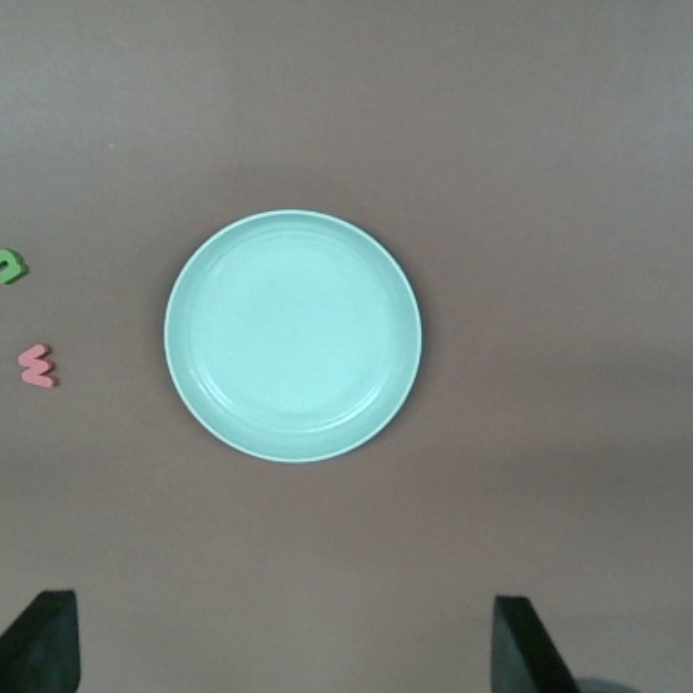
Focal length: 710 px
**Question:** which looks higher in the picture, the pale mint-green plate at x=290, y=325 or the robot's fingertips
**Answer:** In the picture, the pale mint-green plate at x=290, y=325 appears higher than the robot's fingertips.

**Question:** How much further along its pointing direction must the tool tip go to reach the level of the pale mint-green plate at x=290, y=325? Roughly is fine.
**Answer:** That'd be 0.40m.

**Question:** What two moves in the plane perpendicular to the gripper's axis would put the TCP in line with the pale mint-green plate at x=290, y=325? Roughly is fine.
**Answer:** You'd move 0.02m to the left and 0.04m up.

